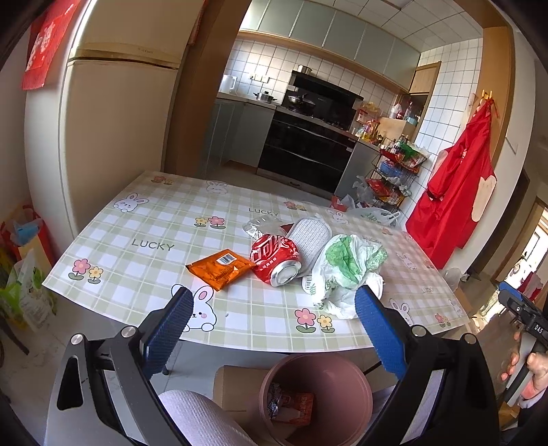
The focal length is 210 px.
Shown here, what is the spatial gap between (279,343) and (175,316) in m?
0.265

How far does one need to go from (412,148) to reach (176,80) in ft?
5.619

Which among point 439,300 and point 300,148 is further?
point 300,148

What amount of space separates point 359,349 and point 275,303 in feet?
0.621

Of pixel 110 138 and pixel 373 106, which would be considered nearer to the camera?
pixel 110 138

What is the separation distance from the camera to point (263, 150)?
7.127 ft

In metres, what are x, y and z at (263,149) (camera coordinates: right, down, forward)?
(-0.095, -0.848, 2.162)

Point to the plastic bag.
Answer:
(346,271)

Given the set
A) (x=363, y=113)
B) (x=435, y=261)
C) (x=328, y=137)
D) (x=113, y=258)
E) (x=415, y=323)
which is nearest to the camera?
(x=113, y=258)

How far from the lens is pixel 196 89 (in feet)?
2.321

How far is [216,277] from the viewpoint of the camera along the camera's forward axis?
36.7 cm

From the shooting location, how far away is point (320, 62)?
78.67 inches

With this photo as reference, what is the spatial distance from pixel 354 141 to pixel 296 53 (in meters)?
1.394

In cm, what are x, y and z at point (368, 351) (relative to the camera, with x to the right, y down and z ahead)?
(48.0, 61.4, 83.8)

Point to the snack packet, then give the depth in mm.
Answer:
(221, 269), 386 mm

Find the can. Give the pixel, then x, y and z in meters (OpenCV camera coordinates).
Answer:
(277,262), at (0.010, 0.065, 0.386)

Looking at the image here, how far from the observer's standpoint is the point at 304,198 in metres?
2.174

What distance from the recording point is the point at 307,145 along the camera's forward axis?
2092mm

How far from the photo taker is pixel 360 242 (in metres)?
0.408

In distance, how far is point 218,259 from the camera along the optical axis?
0.415 m
